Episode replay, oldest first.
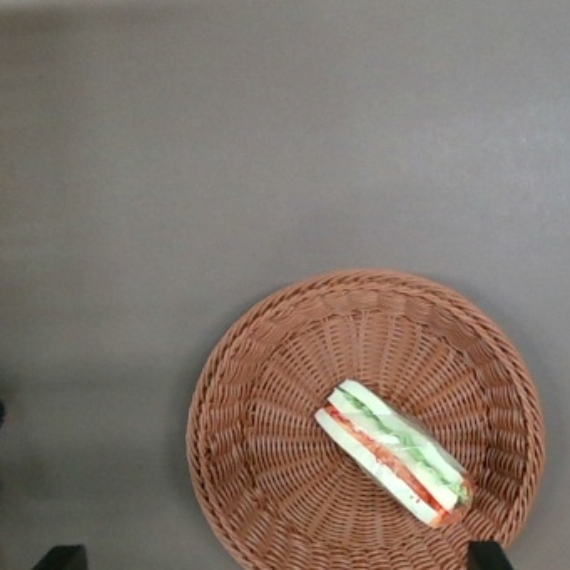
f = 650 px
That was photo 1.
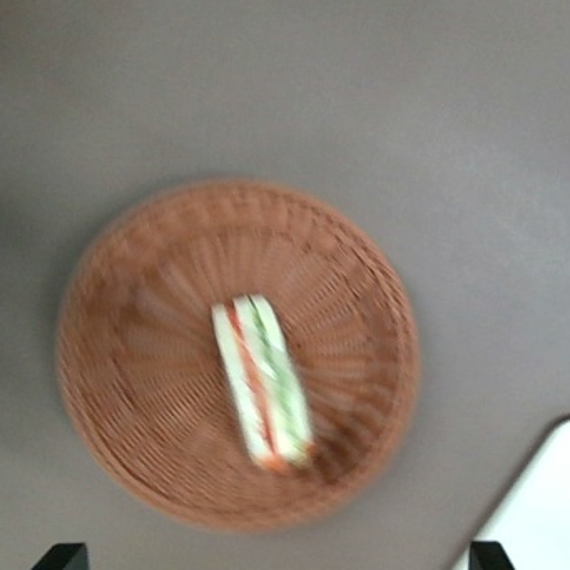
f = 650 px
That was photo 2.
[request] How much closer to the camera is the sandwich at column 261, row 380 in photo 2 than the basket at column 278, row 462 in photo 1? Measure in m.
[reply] 0.080 m
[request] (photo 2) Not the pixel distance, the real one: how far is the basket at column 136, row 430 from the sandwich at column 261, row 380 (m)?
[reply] 0.147 m
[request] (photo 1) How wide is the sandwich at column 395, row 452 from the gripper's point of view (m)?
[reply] 0.053 m
